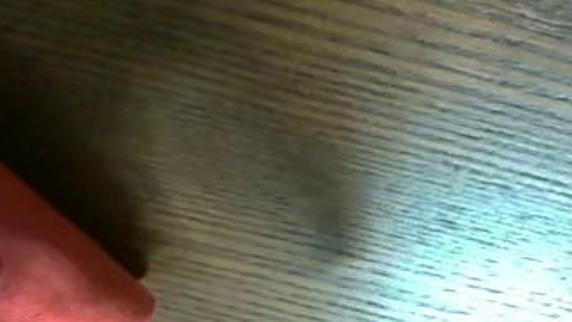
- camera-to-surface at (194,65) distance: 4 inches
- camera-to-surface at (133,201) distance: 4 inches
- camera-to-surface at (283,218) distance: 4 inches
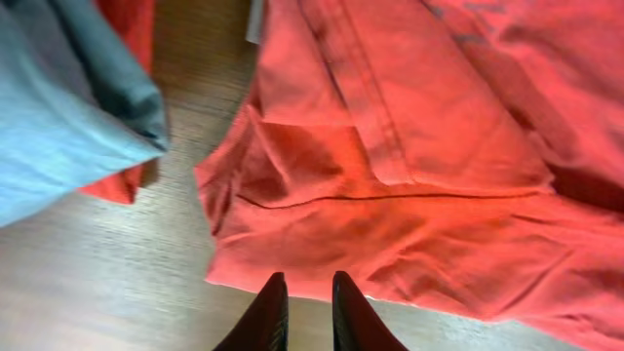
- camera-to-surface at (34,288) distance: 11 inches
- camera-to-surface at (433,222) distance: 8 inches
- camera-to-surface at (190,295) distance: 11 inches
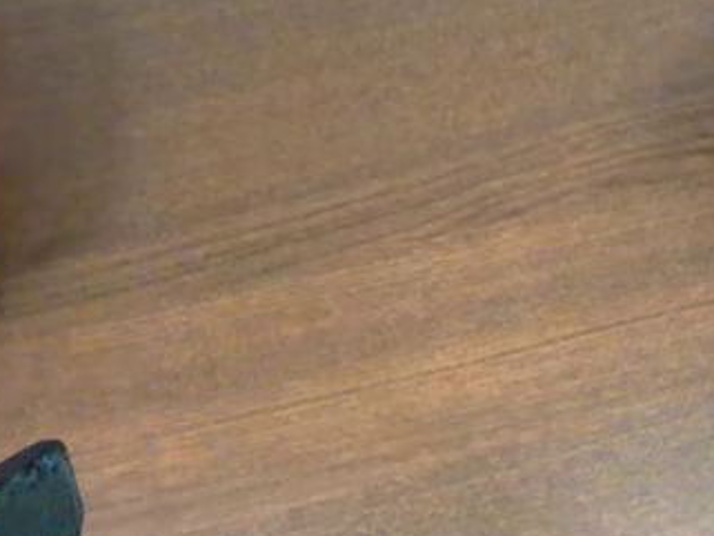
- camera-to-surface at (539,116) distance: 14 inches
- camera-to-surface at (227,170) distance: 14 inches
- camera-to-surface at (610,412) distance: 12 inches
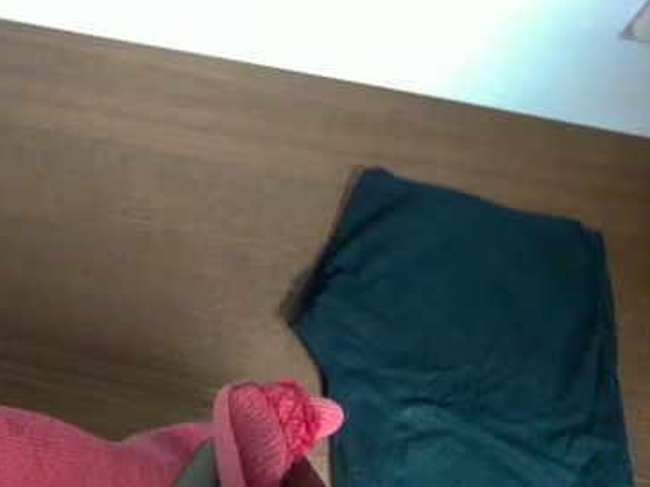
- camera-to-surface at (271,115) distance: 26 inches
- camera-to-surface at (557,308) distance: 24 inches
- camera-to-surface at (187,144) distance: 25 inches
